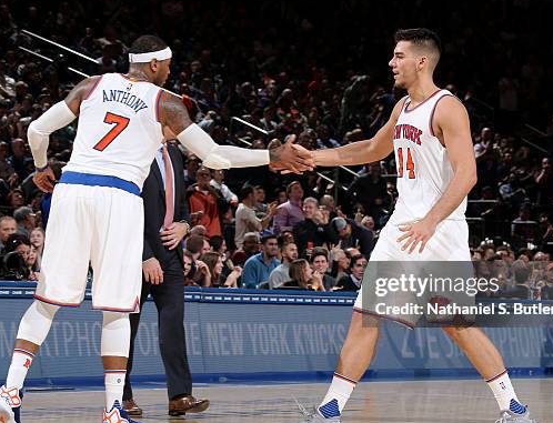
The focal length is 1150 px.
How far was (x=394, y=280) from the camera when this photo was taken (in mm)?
7031

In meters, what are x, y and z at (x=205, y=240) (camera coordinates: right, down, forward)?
(-0.86, 0.35, 14.17)

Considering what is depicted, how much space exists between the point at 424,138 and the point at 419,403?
12.5ft

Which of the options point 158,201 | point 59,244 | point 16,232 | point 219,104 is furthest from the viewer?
point 219,104

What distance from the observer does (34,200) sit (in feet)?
47.3

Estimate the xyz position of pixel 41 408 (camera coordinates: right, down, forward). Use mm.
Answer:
(-1792, 1500, 8857)

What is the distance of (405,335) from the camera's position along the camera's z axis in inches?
578

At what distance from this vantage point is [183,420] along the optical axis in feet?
26.6

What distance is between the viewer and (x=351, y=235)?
16.2 metres

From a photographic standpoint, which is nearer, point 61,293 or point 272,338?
point 61,293

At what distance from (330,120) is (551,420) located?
12940 millimetres

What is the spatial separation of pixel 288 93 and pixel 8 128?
22.1ft

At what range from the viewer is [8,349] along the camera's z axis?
1093 centimetres

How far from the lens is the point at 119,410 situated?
6791 millimetres

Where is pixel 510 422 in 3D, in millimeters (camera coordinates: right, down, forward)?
(1382, 1248, 6805)

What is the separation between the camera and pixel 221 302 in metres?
12.7

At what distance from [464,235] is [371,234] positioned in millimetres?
9307

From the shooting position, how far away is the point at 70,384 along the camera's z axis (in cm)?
1134

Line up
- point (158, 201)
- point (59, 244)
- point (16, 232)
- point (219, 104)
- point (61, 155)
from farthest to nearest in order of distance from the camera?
point (219, 104) > point (61, 155) > point (16, 232) > point (158, 201) > point (59, 244)

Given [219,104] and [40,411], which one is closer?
[40,411]

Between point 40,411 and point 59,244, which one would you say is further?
point 40,411

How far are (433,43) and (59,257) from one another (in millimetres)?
2709

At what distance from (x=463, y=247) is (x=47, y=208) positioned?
18.7ft
